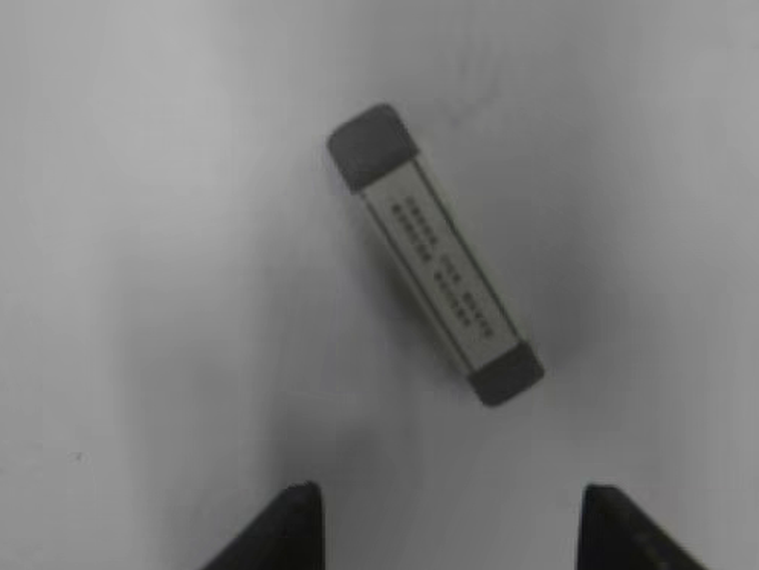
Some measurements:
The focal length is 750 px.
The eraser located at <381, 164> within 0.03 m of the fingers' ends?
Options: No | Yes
No

